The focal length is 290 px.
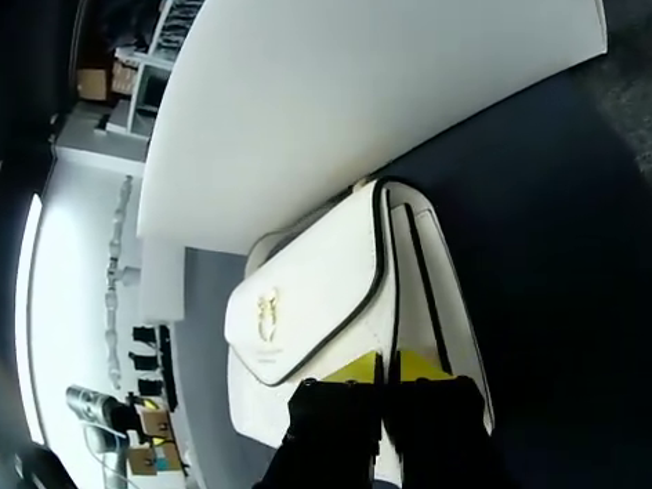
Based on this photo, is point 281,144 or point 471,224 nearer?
point 471,224

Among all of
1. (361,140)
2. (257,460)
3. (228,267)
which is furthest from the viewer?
(228,267)

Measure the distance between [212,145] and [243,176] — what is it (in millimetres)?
35

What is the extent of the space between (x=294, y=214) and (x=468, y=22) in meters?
0.194

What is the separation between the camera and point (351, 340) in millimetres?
121

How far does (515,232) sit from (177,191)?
0.226 meters

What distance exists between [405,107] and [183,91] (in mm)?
119

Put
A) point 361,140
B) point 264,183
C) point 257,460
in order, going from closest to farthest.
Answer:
1. point 361,140
2. point 264,183
3. point 257,460

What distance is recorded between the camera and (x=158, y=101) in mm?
2926

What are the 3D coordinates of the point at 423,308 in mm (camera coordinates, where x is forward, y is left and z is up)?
(123, -43, -29)

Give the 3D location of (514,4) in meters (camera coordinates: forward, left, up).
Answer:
(0.073, -0.073, 0.105)

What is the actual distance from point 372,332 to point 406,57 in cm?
12.5

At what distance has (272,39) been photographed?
0.101m

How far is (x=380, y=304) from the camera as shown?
0.116 meters

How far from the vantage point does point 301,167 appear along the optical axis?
0.190 m

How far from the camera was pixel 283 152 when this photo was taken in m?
0.176

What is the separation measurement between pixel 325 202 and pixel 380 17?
5.95 inches

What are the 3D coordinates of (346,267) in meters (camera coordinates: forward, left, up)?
(0.132, -0.009, -0.010)

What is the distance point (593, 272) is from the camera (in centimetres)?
8.0

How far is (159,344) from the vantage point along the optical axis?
185.2cm

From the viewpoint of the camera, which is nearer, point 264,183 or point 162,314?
point 264,183

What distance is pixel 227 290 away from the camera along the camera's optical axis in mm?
434

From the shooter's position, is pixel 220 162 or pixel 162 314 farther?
pixel 162 314
